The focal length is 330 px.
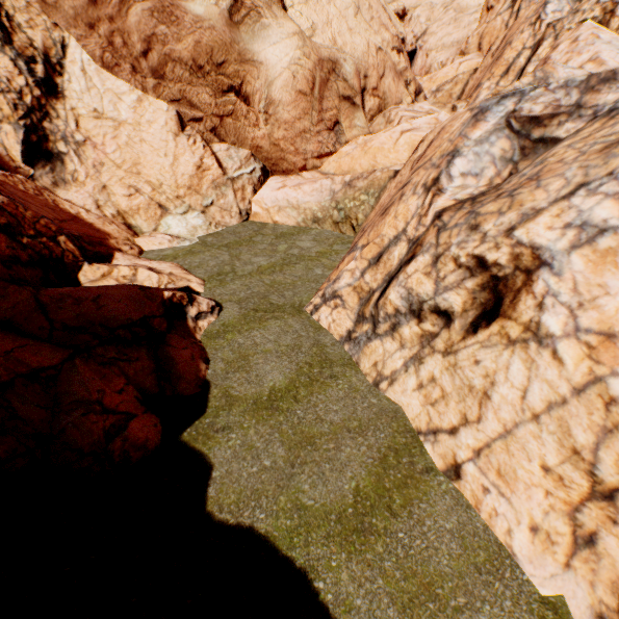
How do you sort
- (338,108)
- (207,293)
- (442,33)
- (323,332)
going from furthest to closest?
1. (442,33)
2. (338,108)
3. (207,293)
4. (323,332)

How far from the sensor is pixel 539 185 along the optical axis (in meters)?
6.11

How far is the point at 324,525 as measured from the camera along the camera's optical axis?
5.77 metres

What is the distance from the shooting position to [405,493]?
6.33 metres

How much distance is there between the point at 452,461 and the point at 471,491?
568 millimetres

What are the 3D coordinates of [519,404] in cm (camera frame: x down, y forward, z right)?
(159, 573, 353)

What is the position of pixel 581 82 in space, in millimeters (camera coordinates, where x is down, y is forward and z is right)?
(-5019, 7452, 5997)

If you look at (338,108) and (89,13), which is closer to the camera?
(89,13)

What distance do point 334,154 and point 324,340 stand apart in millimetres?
15429

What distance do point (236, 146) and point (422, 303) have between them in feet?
53.3

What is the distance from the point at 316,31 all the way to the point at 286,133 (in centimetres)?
777

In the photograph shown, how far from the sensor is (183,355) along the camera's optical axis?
857cm

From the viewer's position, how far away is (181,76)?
1643 cm

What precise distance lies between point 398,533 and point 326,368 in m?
4.09

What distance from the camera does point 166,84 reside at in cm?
1650

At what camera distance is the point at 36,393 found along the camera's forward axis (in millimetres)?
6694

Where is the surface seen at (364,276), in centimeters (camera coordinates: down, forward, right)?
(-97, 962, 158)

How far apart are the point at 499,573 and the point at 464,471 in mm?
1526

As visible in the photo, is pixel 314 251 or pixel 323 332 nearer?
pixel 323 332

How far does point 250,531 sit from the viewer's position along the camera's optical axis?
18.4ft

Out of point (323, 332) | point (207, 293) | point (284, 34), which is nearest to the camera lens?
point (323, 332)

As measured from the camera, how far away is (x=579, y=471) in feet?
16.6

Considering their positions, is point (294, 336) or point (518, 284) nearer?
point (518, 284)
